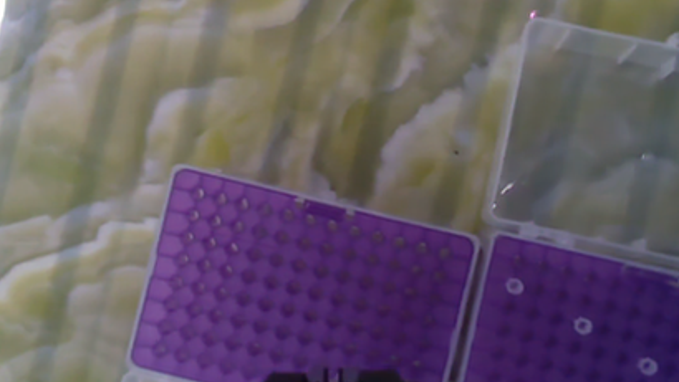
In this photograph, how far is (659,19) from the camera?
1.062 ft

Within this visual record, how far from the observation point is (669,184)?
0.325 meters

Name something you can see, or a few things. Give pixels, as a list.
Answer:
- clear lid (664, 148)

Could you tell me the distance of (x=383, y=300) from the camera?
0.954 feet

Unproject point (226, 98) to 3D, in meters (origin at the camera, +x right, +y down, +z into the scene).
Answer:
(-0.051, -0.042, 0.334)

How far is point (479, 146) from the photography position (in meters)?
0.329

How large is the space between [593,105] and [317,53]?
124 mm

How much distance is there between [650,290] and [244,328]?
15.5cm

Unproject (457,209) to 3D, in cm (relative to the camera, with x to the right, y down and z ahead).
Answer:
(5.3, 0.8, 33.1)

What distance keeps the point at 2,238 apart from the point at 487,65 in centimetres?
23.2

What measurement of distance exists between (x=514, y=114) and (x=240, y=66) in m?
0.123

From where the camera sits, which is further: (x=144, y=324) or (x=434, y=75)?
(x=434, y=75)

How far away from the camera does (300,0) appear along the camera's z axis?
33.1cm

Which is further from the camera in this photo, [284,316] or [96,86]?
[96,86]

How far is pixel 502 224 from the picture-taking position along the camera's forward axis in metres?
0.329

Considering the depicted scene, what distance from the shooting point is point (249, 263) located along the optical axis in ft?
0.960

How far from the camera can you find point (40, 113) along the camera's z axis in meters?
0.339
